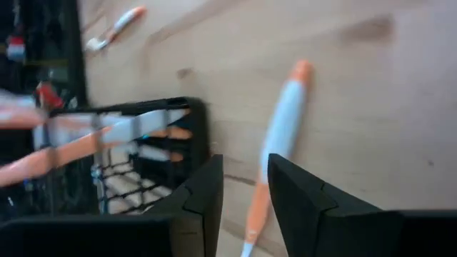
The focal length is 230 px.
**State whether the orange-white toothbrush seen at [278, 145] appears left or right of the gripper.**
Right.

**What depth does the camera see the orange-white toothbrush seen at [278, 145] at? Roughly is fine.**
About 13 cm.

